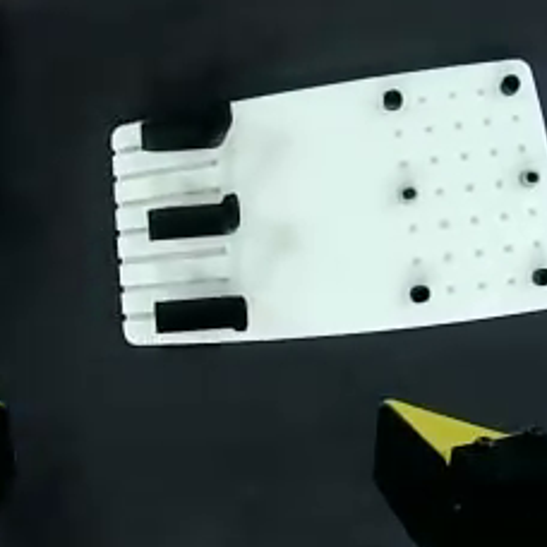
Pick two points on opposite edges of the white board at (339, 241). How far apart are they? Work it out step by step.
True span ≈ 15.7 cm
Endpoints: (320, 86), (351, 331)
Span in pixels = √((351 − 320)² + (331 − 86)²) = 247 px
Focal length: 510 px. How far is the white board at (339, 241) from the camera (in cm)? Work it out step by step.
Distance from the camera = focal length × true span / span in pixels = 510 × 15.7 / 247 = 32.4 cm
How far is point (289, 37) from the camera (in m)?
0.33
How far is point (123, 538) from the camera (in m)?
0.35
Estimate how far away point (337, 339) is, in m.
0.31
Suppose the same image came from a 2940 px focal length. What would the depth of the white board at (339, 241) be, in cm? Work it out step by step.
Distance from the camera = focal length × true span / span in pixels = 2940 × 15.7 / 247 = 186.9 cm
